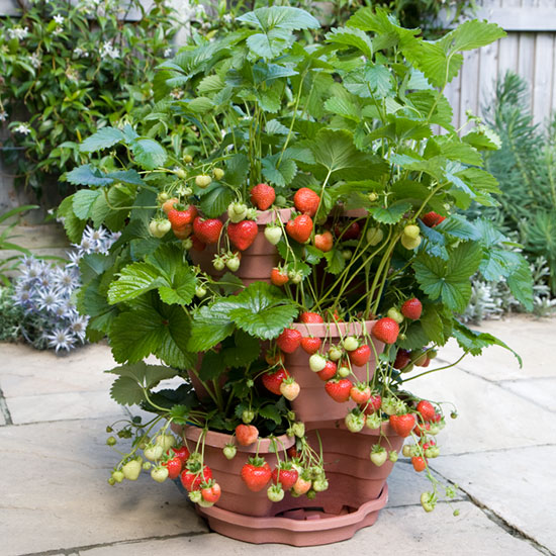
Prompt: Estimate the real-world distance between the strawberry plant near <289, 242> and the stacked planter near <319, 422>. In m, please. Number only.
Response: 0.23

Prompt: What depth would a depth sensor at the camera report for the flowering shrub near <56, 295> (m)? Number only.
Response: 2.29

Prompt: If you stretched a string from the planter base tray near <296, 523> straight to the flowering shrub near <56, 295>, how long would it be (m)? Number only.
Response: 1.16

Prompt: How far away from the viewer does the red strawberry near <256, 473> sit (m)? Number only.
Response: 1.23

